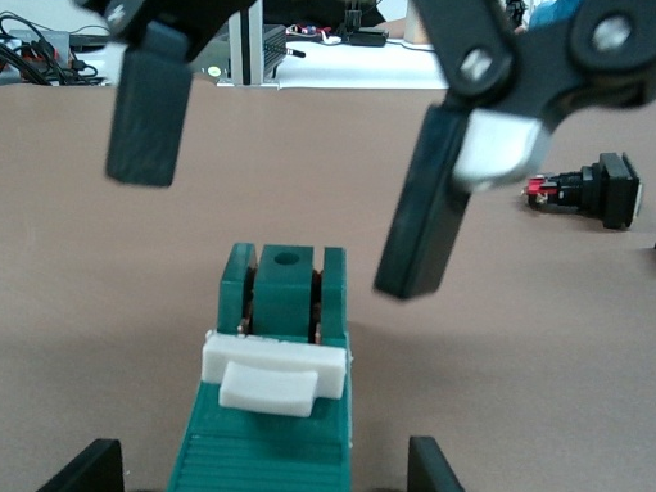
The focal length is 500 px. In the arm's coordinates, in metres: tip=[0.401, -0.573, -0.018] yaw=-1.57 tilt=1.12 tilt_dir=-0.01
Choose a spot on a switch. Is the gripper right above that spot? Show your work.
Switch: pixel (265, 460)
Going straight down, the gripper lands at: (262, 467)
Error right in the image ≈ 0.003 m
Error up in the image ≈ -0.028 m
Image right, in the arm's axes = (cos(yaw), sin(yaw)) = (cos(-1.57), sin(-1.57)) = (0.001, -1.000)
Image up, in the arm's axes = (-sin(yaw), cos(yaw)) = (1.000, 0.001)
Move = error right × image right + error up × image up = 0.003 × (0.001, -1.000) + (-0.028) × (1.000, 0.001) = (-0.028, -0.003) m
New position = tip + move = (0.401, -0.573) + (-0.028, -0.003) = (0.373, -0.576) m
Length of the move = √((-0.028)² + (-0.003)²) = 0.028 m
Lined up (within 0.02 m)? 0.028 ≥ 0.02, so no
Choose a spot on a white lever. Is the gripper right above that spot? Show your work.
White lever: pixel (270, 377)
Going straight down, the gripper lands at: (262, 467)
Error right in the image ≈ 0.004 m
Error up in the image ≈ -0.013 m (as if seen from straight overhead; perspective puts the point's pixel above the landing spot)
Image right, in the arm's axes = (cos(yaw), sin(yaw)) = (cos(-1.57), sin(-1.57)) = (0.001, -1.000)
Image up, in the arm's axes = (-sin(yaw), cos(yaw)) = (1.000, 0.001)
Move = error right × image right + error up × image up = 0.004 × (0.001, -1.000) + (-0.013) × (1.000, 0.001) = (-0.013, -0.004) m
New position = tip + move = (0.401, -0.573) + (-0.013, -0.004) = (0.388, -0.577) m
Length of the move = √((-0.013)² + (-0.004)²) = 0.014 m
Lined up (within 0.02 m)? 0.014 < 0.02, so yes
